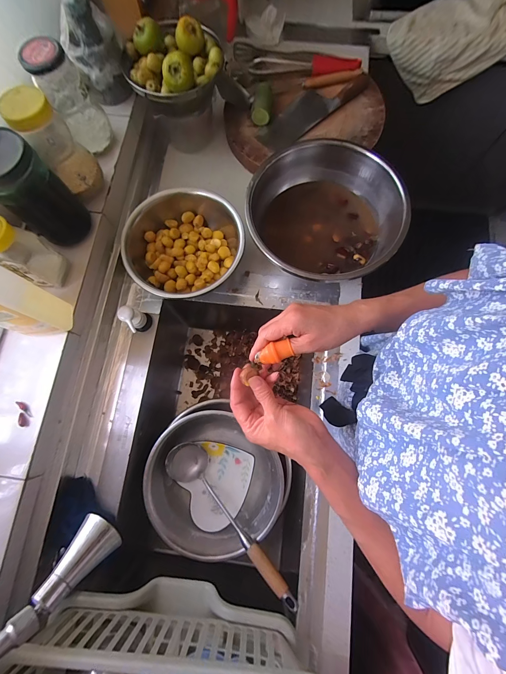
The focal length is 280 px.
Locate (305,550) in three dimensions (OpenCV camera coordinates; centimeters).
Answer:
(9.6, 39.1, 51.0)

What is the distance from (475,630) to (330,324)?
248 millimetres

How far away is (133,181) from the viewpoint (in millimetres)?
690

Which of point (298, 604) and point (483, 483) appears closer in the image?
point (483, 483)

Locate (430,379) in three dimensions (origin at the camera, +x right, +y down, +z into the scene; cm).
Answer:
(16.0, 3.9, 25.1)

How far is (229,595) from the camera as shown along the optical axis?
26.07 inches

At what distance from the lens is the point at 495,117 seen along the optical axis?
0.964 meters

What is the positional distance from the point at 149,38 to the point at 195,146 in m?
0.195

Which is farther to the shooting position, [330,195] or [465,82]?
[465,82]

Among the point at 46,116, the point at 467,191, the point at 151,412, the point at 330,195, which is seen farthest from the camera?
the point at 467,191

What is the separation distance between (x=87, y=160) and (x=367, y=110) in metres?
0.645

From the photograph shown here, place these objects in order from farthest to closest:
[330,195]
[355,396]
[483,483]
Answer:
[330,195] → [355,396] → [483,483]

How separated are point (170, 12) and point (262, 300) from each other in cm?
81.2

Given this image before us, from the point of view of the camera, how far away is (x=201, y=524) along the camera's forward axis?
613mm

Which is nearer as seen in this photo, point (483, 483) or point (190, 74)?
point (483, 483)

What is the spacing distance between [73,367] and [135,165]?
1.652ft

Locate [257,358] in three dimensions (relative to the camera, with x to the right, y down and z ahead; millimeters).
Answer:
(6, 27, 344)

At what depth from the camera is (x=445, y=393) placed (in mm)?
224

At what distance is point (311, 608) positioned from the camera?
1.583 feet

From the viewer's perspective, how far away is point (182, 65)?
0.503m

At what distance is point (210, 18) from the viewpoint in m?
0.676

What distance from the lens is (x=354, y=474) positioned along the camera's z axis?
1.035 feet

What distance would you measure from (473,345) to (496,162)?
1395 mm
